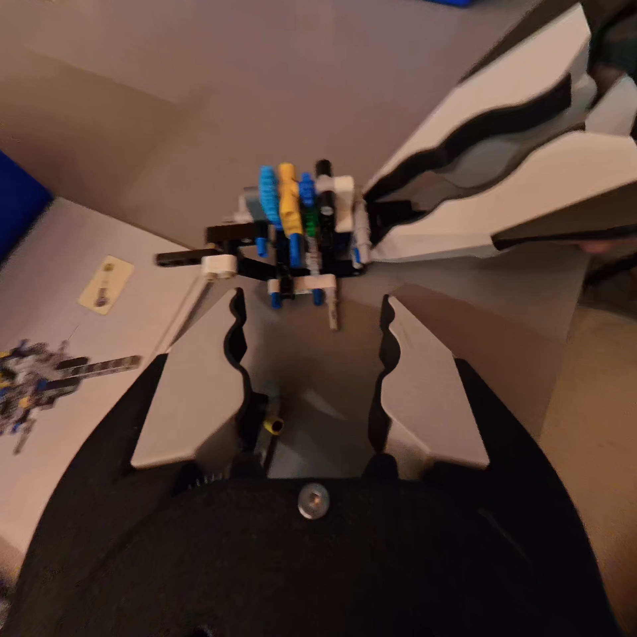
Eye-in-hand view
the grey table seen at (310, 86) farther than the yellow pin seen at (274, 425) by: 62 mm
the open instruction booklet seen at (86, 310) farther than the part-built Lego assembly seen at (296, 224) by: 41 mm
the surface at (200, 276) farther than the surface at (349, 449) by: 24 mm
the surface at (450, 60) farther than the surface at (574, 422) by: 62 mm
